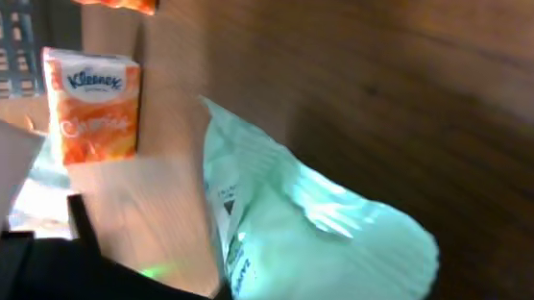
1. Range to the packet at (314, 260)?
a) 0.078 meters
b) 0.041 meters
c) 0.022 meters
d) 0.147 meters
a) 0.078 meters
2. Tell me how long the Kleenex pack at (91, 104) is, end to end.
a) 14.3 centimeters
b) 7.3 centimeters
b) 7.3 centimeters
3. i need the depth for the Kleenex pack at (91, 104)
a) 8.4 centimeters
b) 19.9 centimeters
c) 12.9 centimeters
b) 19.9 centimeters
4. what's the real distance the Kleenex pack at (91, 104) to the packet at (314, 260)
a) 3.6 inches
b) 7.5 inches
b) 7.5 inches
